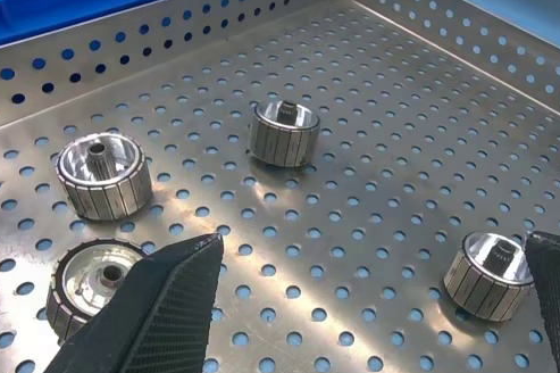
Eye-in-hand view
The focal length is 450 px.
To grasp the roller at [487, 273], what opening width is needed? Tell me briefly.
The real width of the roller at [487, 273] is roughly 3.3 cm.
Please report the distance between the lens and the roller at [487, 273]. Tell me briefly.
The roller at [487, 273] has a depth from the camera of 19.8 cm.
